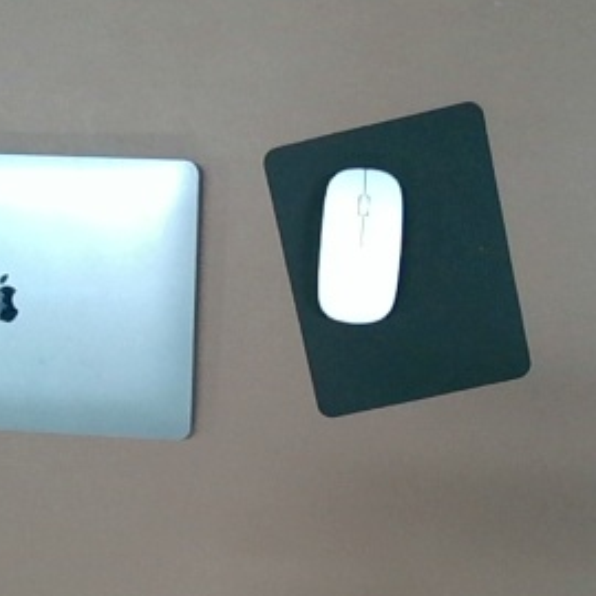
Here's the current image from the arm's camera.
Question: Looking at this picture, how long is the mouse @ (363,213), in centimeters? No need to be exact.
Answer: I'd put the mouse @ (363,213) at 11 centimeters.

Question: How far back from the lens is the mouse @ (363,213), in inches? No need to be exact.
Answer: Roughly 24 inches.

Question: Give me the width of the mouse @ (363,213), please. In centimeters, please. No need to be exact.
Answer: Best guess: 6 centimeters.

